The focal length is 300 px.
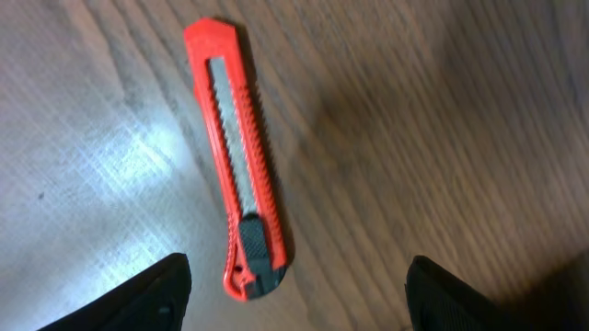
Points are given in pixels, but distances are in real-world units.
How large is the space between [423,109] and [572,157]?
3.58 inches

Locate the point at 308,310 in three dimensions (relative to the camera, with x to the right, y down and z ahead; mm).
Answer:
(7, 89, 184)

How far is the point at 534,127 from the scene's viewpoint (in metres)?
0.159

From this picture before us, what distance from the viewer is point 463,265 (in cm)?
17.9

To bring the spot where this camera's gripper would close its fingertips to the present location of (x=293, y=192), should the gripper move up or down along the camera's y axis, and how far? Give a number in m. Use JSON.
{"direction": "up", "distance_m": 0.019}

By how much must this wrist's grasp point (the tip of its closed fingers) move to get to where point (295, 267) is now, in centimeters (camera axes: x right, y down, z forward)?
(0.0, 2.6, 8.1)

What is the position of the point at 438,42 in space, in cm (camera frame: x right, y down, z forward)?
(7.0, -6.2, 14.8)

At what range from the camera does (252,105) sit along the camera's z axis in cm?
15.3

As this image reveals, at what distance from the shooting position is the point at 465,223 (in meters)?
0.173

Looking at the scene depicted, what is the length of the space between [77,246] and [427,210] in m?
0.201

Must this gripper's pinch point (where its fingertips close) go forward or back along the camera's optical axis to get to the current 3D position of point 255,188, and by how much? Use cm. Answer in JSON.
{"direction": "forward", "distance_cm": 5.8}

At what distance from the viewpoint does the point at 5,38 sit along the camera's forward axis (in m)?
0.142

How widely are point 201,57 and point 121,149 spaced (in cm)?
6.6

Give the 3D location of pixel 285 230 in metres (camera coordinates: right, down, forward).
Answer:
(-0.007, 0.036, 0.170)

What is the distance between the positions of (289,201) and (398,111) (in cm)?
7.5

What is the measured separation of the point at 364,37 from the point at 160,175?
0.128 metres

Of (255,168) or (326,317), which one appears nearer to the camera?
(255,168)

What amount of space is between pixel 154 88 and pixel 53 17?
0.180 feet

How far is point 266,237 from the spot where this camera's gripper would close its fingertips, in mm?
66

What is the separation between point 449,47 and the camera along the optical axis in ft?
0.486

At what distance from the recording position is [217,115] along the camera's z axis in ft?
0.483

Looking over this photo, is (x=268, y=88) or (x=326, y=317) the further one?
(x=326, y=317)

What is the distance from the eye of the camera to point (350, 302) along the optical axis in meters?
0.184

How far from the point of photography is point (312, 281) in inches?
7.07

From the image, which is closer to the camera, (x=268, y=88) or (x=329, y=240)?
(x=268, y=88)
